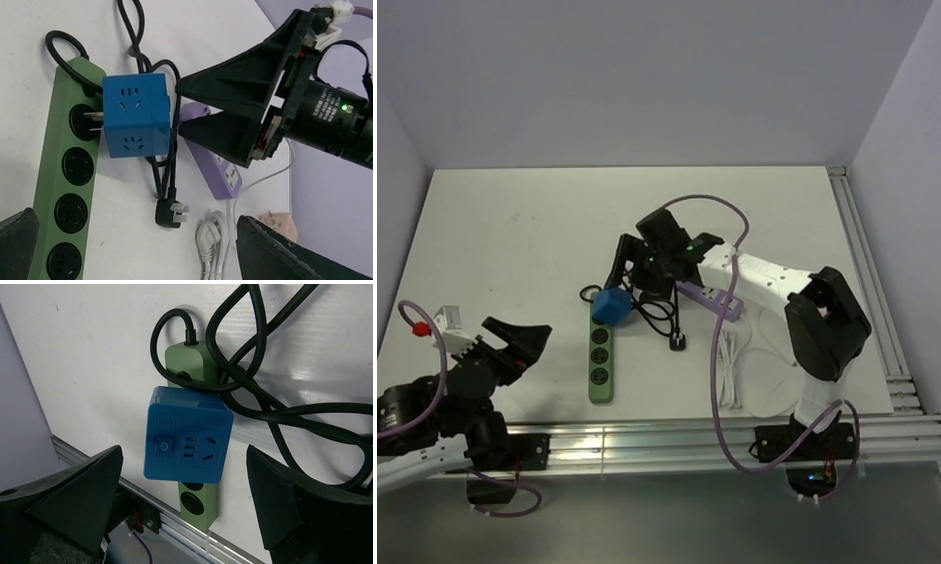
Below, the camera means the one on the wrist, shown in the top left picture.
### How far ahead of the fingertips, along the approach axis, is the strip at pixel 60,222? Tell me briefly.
9.2 centimeters forward.

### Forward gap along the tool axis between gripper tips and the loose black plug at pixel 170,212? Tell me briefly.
The loose black plug at pixel 170,212 is 18.1 centimeters ahead.

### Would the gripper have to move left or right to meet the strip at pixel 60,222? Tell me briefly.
I'd say left.

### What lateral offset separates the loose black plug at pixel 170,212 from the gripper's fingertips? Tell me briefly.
Estimate: 2.9 centimeters to the right.

